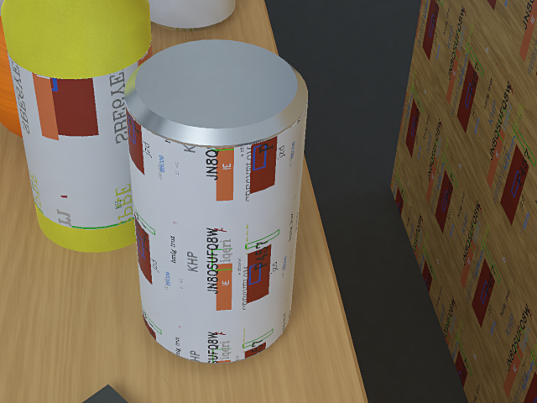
The photo places the can seen at (216, 195) at a depth of 30.3cm.
The photo places the surface at (193, 239) at a depth of 31.8cm.
The photo places the surface at (142, 70) at a depth of 31.5cm.
The photo places the surface at (357, 102) at a depth of 179.6cm.
The photo places the surface at (122, 194) at a depth of 39.9cm.
The photo places the surface at (365, 2) at a depth of 212.6cm.
The surface at (213, 54) has a depth from the camera of 32.5cm.
